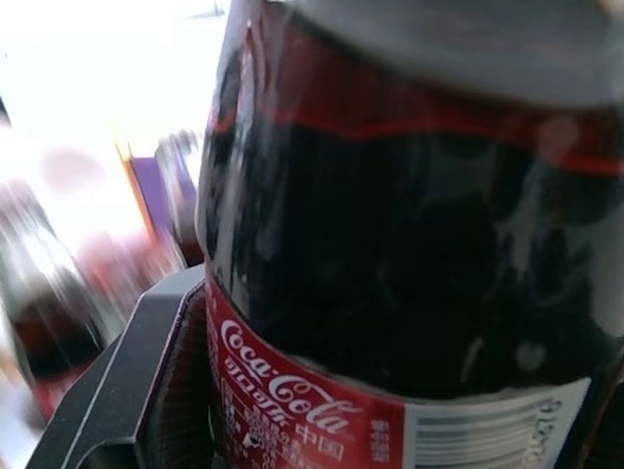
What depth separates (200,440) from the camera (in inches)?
2.72

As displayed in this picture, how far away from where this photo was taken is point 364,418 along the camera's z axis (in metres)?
0.05

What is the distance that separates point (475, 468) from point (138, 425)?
0.117ft

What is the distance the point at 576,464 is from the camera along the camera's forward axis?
0.06 metres

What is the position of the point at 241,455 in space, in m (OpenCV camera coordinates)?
(-0.009, 0.027, 0.066)

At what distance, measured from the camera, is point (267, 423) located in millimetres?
59

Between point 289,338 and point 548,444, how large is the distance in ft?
0.10

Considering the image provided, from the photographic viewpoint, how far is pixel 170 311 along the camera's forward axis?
0.230 ft

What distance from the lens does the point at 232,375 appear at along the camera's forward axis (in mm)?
61

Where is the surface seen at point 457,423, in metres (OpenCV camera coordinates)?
(0.014, 0.019, 0.054)

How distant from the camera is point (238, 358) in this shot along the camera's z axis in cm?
5.9

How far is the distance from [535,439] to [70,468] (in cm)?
4.8

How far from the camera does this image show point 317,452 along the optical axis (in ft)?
0.19

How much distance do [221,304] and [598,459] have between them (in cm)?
5.1

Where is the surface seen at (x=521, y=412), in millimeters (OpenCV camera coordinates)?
(21, 18, 55)

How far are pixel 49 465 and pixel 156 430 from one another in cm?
1.1

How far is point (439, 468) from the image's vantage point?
56 mm
